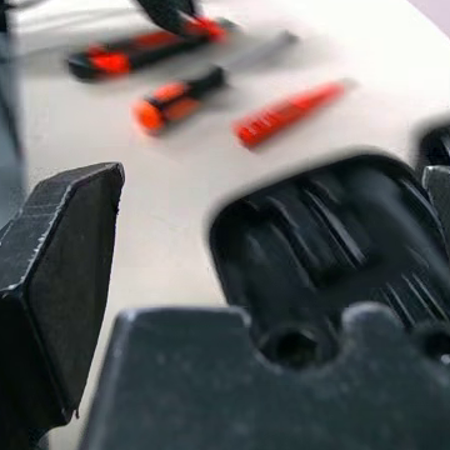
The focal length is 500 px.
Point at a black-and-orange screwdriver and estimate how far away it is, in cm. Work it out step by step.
Position in the image: (119, 58)
Endpoints: (70, 70), (232, 28)
Apparent size = √((232 − 70)² + (70 − 28)²) = 167 px
True size ≈ 14.7 cm
Depth = focal length × true size ÷ apparent size = 500 × 14.7 ÷ 167 = 44.0 cm
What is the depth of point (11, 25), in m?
0.46
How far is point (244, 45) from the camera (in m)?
0.43
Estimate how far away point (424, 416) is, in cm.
4.3
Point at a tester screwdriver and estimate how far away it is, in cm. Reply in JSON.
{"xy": [175, 99], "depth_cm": 36.4}
